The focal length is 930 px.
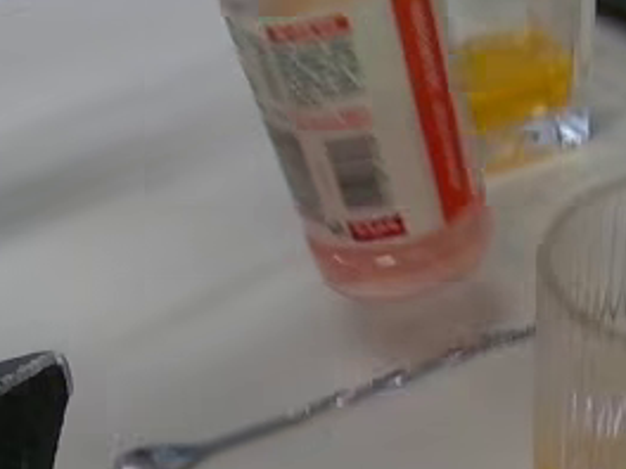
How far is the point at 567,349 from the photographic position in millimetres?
217

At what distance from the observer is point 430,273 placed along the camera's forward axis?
0.318m

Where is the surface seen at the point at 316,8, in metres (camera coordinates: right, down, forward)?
(0.001, -0.062, 0.263)

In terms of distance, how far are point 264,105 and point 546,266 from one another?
0.112 meters

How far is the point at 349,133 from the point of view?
0.286 metres

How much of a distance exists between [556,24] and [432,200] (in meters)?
0.120

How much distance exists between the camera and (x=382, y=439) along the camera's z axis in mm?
301

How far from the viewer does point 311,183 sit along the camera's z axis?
0.993 ft

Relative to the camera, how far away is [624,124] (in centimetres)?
43.4

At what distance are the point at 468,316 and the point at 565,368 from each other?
12.0cm

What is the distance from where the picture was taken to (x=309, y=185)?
0.303 metres

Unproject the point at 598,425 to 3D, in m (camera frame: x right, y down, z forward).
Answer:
(0.068, 0.045, 0.219)

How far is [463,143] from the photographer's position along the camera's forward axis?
0.999 ft

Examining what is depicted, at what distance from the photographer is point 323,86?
277 mm

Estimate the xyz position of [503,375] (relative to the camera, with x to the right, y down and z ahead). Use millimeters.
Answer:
(65, 48, 317)

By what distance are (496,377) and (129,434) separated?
12.7cm

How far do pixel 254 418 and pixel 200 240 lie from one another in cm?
10.7
